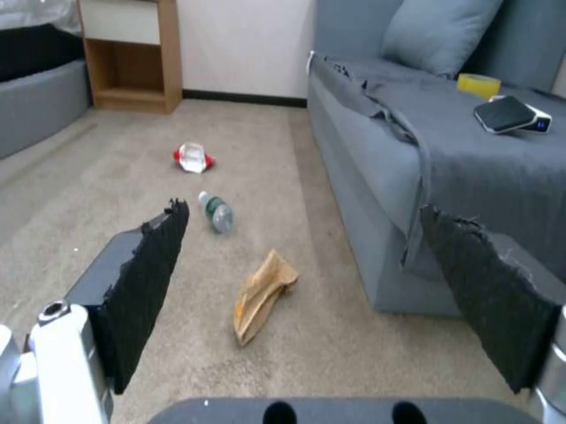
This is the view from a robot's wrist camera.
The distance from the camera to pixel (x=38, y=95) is 117cm.
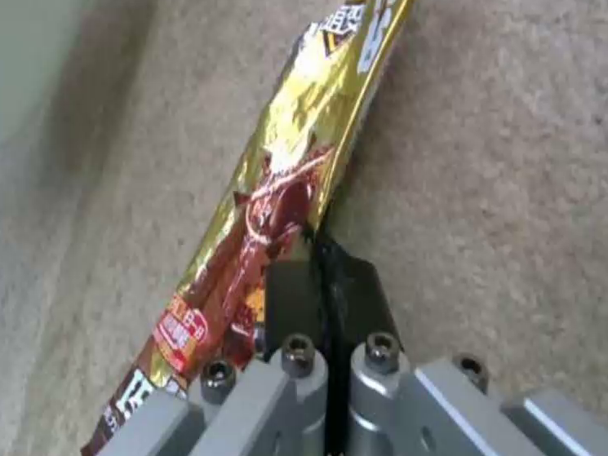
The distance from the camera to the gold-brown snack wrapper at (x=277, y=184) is 16cm.
